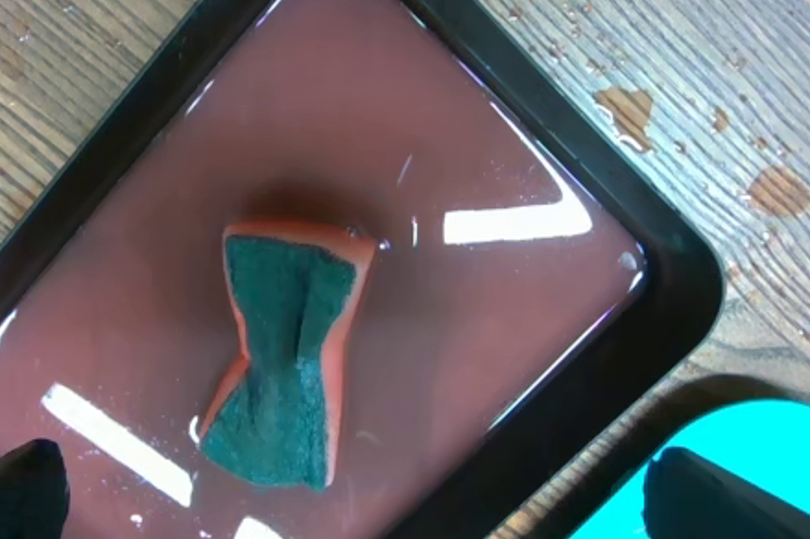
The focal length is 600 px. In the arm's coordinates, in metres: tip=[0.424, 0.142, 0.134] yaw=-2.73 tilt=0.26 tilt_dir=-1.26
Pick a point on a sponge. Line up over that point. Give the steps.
Sponge: pixel (286, 357)
Spot straight below the gripper: (346, 301)
Error right in the image ≈ -0.021 m
Error up in the image ≈ -0.020 m
Image right, in the arm's axes = (cos(yaw), sin(yaw)) = (cos(-2.73), sin(-2.73)) = (-0.916, -0.400)
Image up, in the arm's axes = (-sin(yaw), cos(yaw)) = (0.400, -0.916)
Move = error right · image right + error up · image up = -0.021 · (-0.916, -0.400) + (-0.020) · (0.400, -0.916) = (0.011, 0.027) m
Target = tip + move = (0.424, 0.142) + (0.011, 0.027) = (0.435, 0.169) m
Length of the move = √(0.011² + 0.027²) = 0.029 m
Lined up before moving (within 0.02 m)? 0.029 ≥ 0.02, so no
